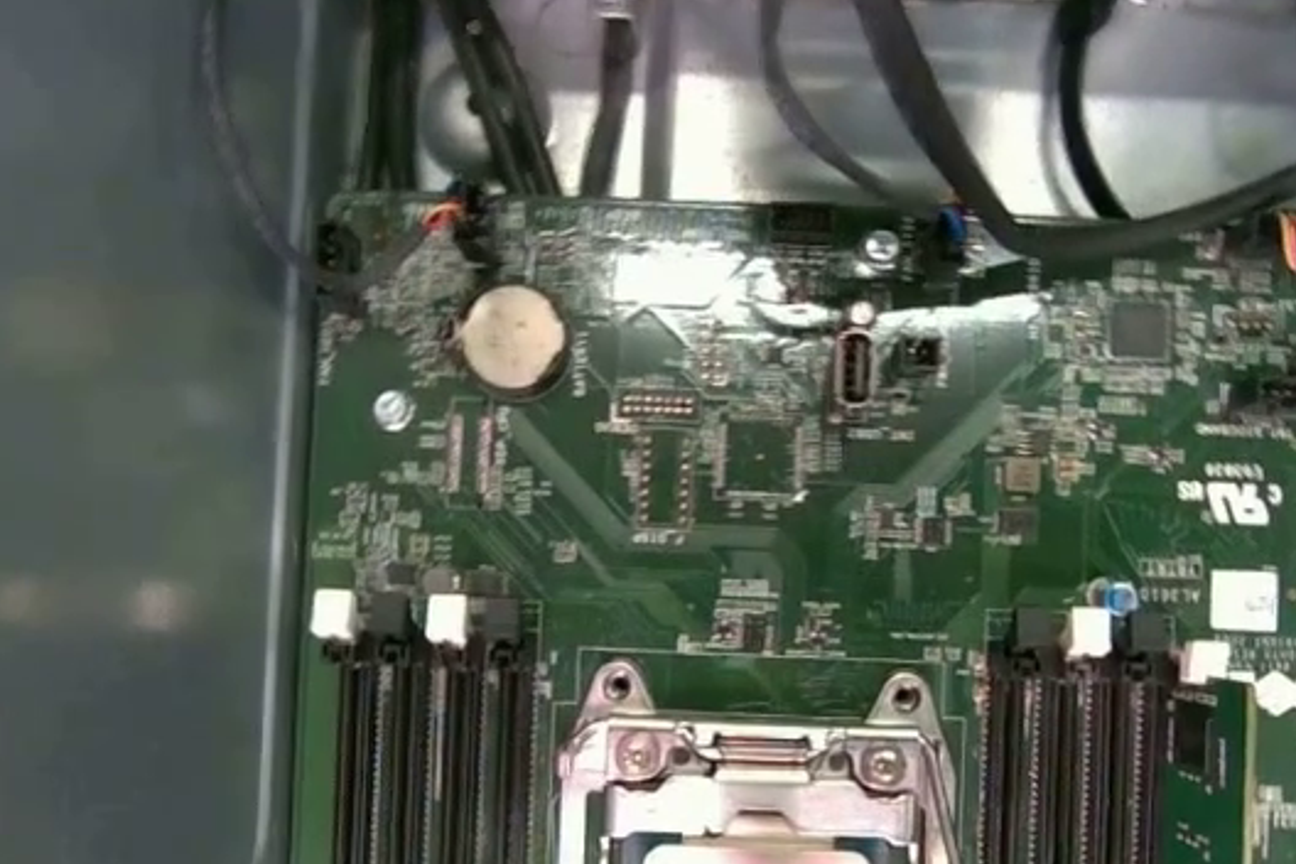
Prompt: what is distance of the green board to the camera
Response: 19.1 cm.

Prompt: I want to know how far the coin battery is from the camera.
Response: 18.5 cm.

Prompt: Let's figure out how wide the coin battery is.
Response: 2.2 cm.

Prompt: In three-dimensional space, how far apart are the green board at pixel (x=747, y=465) and the coin battery at pixel (x=516, y=342)?
Response: 5.0 cm.

